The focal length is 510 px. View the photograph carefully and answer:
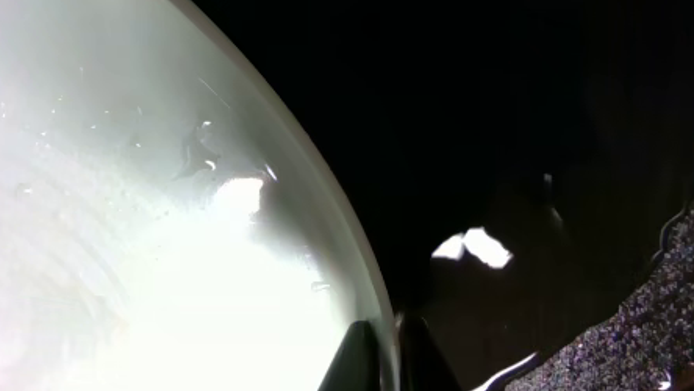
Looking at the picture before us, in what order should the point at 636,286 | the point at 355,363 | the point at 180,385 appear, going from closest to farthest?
the point at 355,363 → the point at 636,286 → the point at 180,385

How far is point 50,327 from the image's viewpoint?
114 mm

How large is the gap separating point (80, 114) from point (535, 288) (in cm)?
8.9

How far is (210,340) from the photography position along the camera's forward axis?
11.1 centimetres

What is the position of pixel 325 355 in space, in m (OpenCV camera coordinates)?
(-0.004, 0.033, 0.108)

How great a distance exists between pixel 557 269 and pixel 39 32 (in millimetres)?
100

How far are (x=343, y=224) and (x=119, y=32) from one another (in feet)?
0.160

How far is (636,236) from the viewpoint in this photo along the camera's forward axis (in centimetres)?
9.0

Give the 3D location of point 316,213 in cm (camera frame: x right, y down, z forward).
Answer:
(-0.5, 0.3, 9.3)

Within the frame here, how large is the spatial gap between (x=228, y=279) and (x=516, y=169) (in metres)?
0.059

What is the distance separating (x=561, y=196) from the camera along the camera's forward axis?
87 millimetres

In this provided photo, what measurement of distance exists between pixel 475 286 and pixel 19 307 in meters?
0.096

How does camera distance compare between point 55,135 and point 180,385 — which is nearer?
point 55,135

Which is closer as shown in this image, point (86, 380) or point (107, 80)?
point (107, 80)

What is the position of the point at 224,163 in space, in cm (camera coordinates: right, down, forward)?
(-2.1, -0.6, 9.0)

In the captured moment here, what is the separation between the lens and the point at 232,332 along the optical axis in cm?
10.9

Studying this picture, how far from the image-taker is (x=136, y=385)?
0.120 metres

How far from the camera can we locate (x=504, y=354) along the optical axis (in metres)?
0.109

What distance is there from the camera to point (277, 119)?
8.6cm

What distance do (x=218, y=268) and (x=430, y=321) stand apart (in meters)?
0.044

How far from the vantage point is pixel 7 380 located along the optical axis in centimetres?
12.4

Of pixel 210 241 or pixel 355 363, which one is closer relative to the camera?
pixel 355 363

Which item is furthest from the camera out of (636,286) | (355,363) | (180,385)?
(180,385)
